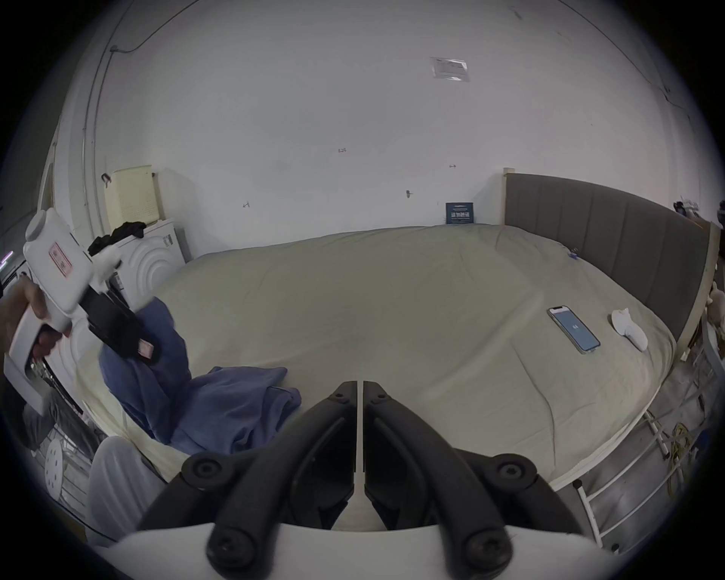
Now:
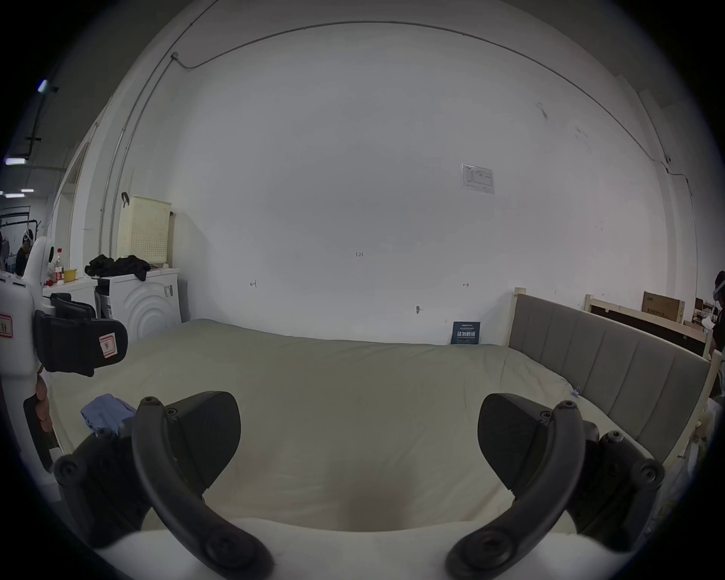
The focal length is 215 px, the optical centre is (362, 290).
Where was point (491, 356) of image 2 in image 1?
[486, 228]
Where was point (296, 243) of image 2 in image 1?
[279, 155]
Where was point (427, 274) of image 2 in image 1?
[411, 159]
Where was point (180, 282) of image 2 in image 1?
[177, 230]
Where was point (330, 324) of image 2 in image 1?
[325, 222]
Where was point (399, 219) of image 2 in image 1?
[375, 112]
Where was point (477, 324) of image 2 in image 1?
[470, 205]
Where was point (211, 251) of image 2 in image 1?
[199, 190]
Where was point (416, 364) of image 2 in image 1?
[411, 238]
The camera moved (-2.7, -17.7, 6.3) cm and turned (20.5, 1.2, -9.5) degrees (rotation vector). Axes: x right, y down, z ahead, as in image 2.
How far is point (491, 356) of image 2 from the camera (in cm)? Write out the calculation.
Match in image 1: (486, 228)
Lens distortion: too large to triangulate
Estimated depth ≈ 91.2 cm
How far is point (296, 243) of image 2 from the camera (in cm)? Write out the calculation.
Match in image 1: (279, 155)
Lens distortion: too large to triangulate
Estimated depth ≈ 114.7 cm
